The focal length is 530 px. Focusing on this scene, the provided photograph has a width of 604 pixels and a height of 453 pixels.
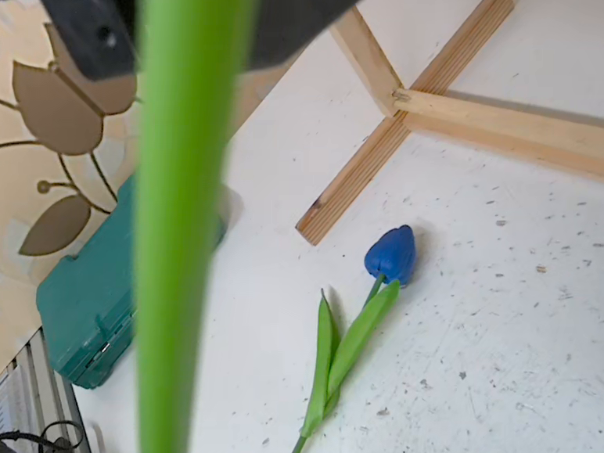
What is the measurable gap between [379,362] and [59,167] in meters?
0.461

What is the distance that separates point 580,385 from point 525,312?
5.1 cm

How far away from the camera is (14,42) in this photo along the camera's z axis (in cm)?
55.1

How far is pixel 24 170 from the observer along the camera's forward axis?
23.93 inches

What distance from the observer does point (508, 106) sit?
1.551 feet

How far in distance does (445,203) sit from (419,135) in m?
0.079

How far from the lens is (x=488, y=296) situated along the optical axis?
0.388 m

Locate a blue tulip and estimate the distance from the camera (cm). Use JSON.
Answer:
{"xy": [390, 253], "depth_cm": 40.9}

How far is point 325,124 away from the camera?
1.936 ft

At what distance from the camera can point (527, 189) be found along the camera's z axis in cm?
42.0

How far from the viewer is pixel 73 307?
0.576 meters

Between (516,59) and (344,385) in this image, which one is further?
(516,59)

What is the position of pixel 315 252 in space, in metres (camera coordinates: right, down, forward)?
(0.007, 0.022, 0.493)

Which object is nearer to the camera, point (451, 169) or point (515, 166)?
point (515, 166)

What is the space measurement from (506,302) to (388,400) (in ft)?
0.311

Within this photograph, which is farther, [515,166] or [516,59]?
[516,59]

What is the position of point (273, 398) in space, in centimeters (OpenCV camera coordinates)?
(-2.6, 12.9, 42.9)

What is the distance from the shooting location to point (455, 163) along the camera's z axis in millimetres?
467
